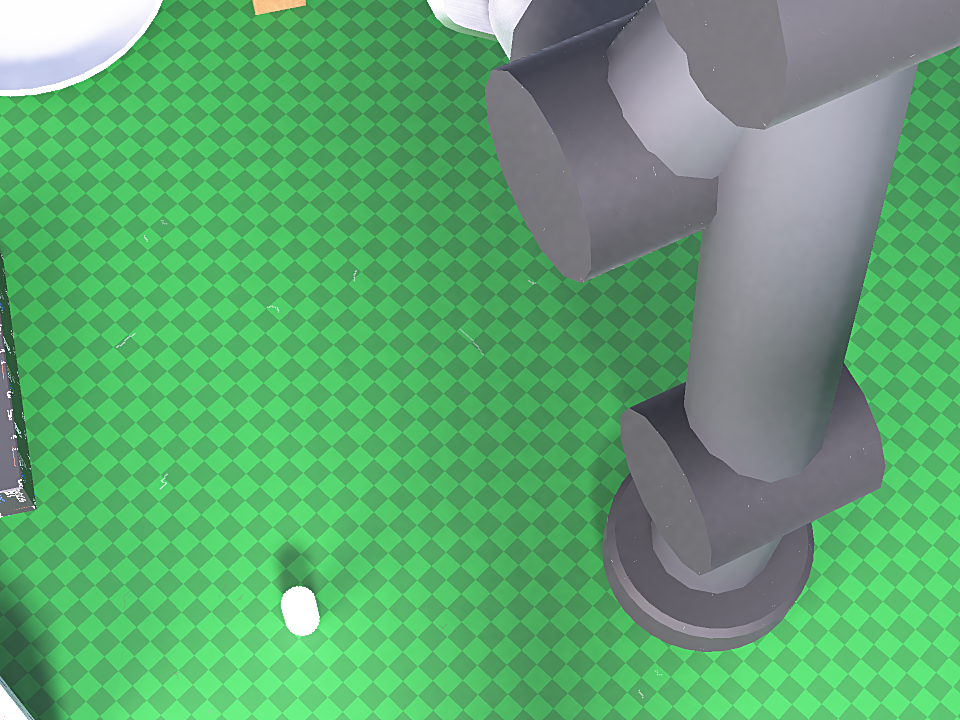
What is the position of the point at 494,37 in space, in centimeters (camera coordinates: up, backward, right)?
(13.8, -71.3, 0.6)

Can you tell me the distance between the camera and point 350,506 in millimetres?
924

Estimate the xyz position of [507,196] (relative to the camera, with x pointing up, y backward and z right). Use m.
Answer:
(0.099, -1.010, 0.017)

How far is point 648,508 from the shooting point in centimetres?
80.5

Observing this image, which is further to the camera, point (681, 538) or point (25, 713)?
point (25, 713)

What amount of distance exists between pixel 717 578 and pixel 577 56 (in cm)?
35.0

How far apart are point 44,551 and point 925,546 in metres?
0.484

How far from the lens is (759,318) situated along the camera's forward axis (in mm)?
633

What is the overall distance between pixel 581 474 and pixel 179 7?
0.402 m

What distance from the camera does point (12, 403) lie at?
910mm

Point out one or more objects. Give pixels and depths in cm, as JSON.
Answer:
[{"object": "cap", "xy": [300, 611], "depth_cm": 86.7}]

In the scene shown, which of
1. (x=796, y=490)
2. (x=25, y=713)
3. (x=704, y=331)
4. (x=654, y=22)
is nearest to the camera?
(x=654, y=22)

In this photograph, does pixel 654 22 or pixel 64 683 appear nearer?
pixel 654 22

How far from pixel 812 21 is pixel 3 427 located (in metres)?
0.570

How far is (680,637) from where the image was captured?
875 mm

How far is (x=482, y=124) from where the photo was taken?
1.032 metres

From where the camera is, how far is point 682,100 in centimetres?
55.3

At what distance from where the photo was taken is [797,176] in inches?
22.04
